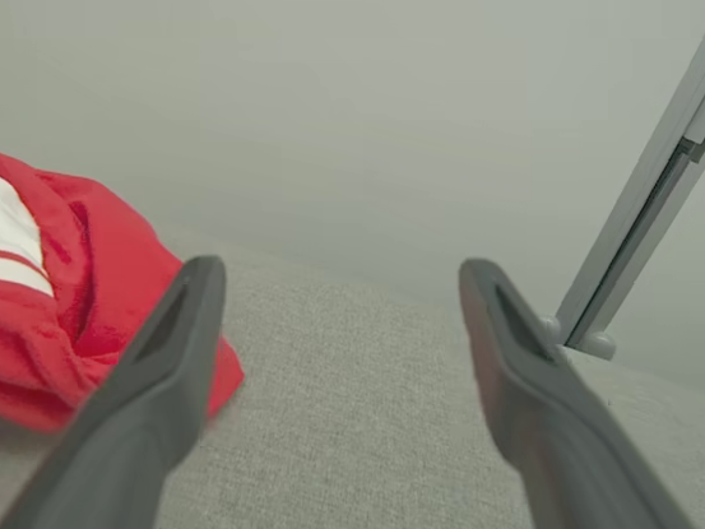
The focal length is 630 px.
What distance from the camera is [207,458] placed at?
27.2 cm

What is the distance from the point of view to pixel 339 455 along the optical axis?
293 mm

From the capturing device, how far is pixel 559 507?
6.7cm

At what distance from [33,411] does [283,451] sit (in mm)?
107

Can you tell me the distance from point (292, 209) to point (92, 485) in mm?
679

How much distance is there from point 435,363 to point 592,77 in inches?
15.73

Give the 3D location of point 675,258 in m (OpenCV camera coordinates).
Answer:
(0.367, -0.007, 0.704)

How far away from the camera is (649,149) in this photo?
0.653 meters

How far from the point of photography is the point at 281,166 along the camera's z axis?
0.717 metres

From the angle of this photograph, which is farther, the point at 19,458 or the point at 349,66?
the point at 349,66

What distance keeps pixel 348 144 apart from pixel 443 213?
0.438 ft

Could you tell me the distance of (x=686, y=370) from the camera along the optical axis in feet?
2.511

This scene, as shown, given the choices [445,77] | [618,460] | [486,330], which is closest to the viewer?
[618,460]

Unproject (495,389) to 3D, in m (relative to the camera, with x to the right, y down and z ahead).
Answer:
(0.019, 0.017, 0.084)

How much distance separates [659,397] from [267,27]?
1.659 ft

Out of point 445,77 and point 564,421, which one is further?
point 445,77

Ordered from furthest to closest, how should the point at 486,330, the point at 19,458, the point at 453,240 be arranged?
1. the point at 453,240
2. the point at 19,458
3. the point at 486,330

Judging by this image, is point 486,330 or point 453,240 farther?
point 453,240

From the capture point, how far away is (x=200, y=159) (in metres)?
0.728

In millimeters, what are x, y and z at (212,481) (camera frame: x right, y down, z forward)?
(-58, 90, 264)

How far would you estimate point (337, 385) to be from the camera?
33.8cm

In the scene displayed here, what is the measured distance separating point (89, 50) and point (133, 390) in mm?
710

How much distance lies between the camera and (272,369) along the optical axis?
0.334 metres
